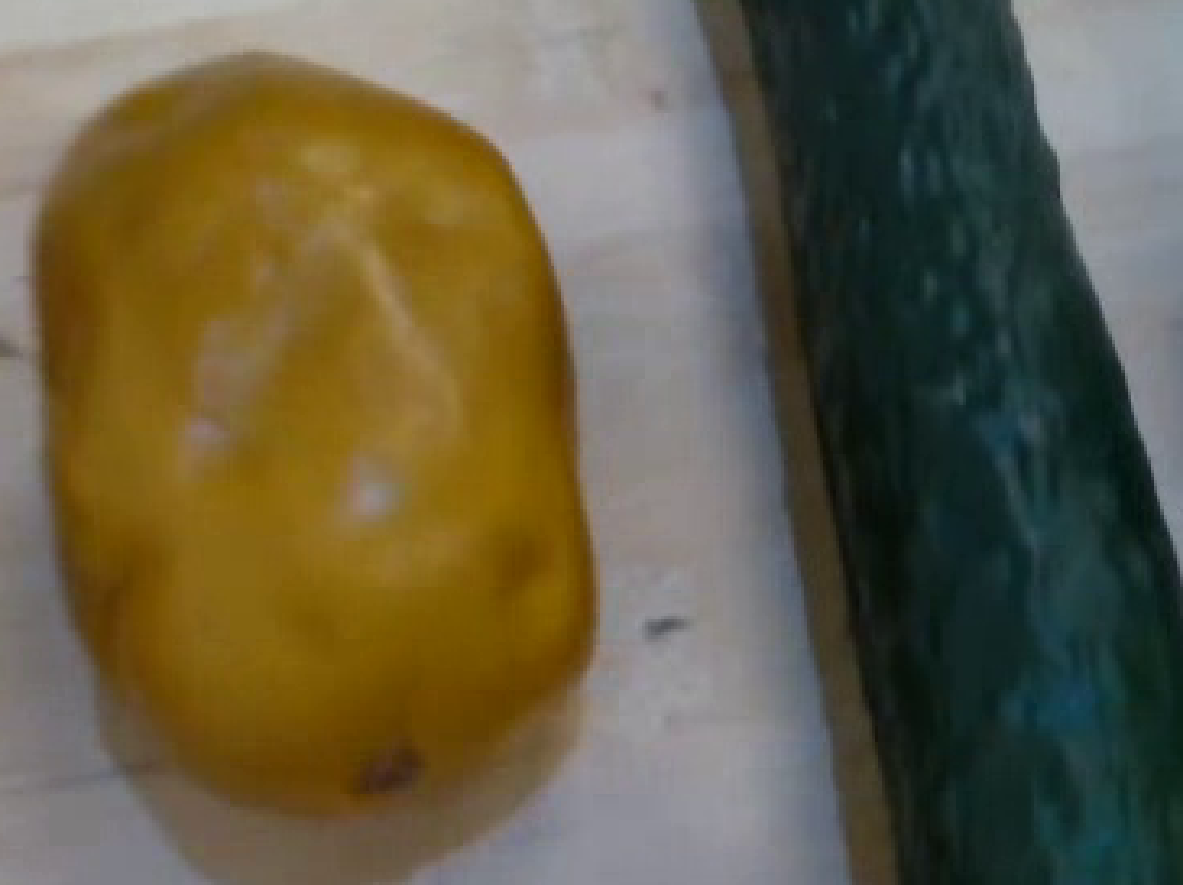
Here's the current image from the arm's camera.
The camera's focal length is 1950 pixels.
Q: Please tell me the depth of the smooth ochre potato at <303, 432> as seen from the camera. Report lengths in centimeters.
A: approximately 20.0 centimeters
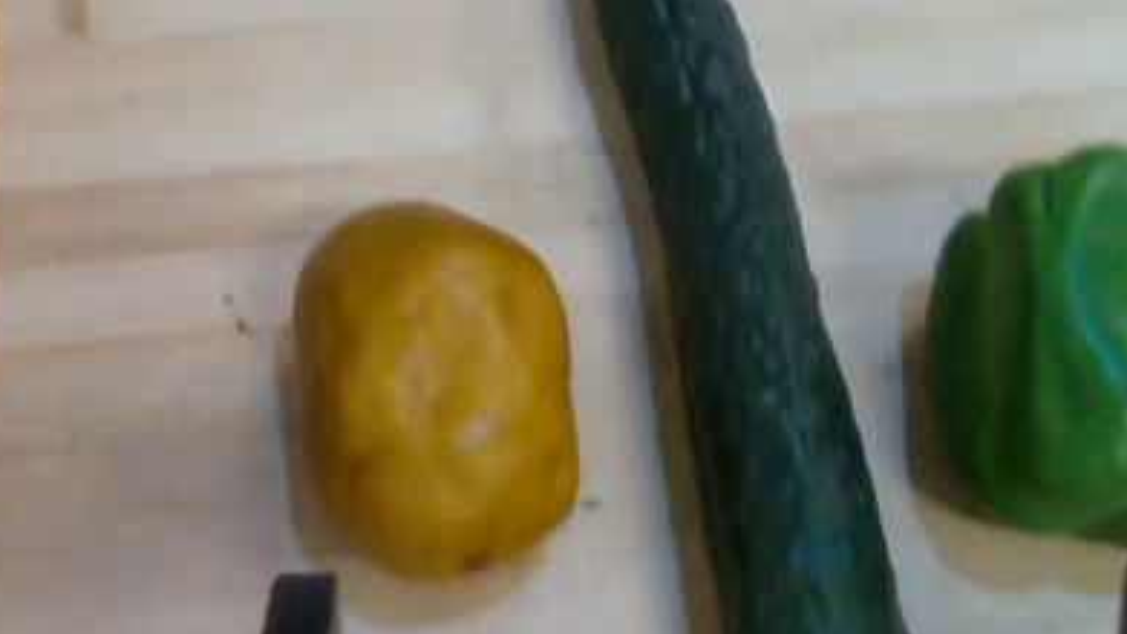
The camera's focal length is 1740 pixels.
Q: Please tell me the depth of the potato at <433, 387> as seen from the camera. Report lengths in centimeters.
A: approximately 36.9 centimeters
